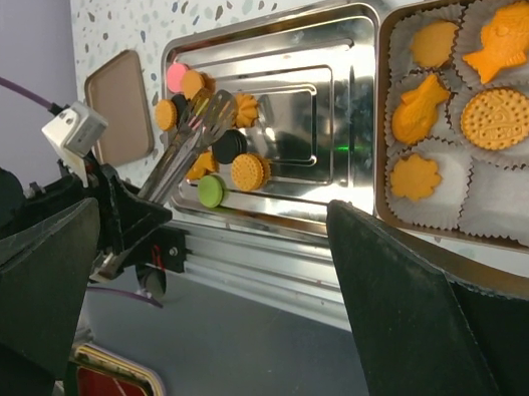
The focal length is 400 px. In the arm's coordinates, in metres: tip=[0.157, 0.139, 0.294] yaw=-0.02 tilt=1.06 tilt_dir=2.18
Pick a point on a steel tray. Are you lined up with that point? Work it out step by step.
Steel tray: pixel (304, 59)
Where the gripper would land if lowered straight down: (446, 161)
Offset right in the image: about -0.149 m
Offset up in the image: about 0.104 m
Image right, in the arm's axes = (cos(yaw), sin(yaw)) = (cos(-0.02), sin(-0.02)) = (1.000, -0.020)
Image up, in the arm's axes = (-sin(yaw), cos(yaw)) = (0.020, 1.000)
Move = offset right * image right + offset up * image up = -0.149 * (1.000, -0.020) + 0.104 * (0.020, 1.000) = (-0.147, 0.107) m
Goal = tip + move = (0.157, 0.139) + (-0.147, 0.107) = (0.010, 0.246) m
Distance to move = sqrt((-0.147)^2 + 0.107^2) = 0.182 m
Lined up (within 0.02 m)? 0.182 >= 0.02, so no
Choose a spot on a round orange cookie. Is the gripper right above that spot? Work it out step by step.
Round orange cookie: pixel (494, 120)
Where the gripper would land if lowered straight down: (446, 161)
Offset right in the image: about 0.036 m
Offset up in the image: about 0.036 m
Image right, in the arm's axes = (cos(yaw), sin(yaw)) = (cos(-0.02), sin(-0.02)) = (1.000, -0.020)
Image up, in the arm's axes = (-sin(yaw), cos(yaw)) = (0.020, 1.000)
Move = offset right * image right + offset up * image up = 0.036 * (1.000, -0.020) + 0.036 * (0.020, 1.000) = (0.037, 0.035) m
Goal = tip + move = (0.157, 0.139) + (0.037, 0.035) = (0.194, 0.174) m
Distance to move = sqrt(0.037^2 + 0.035^2) = 0.051 m
Lined up (within 0.02 m)? 0.051 >= 0.02, so no
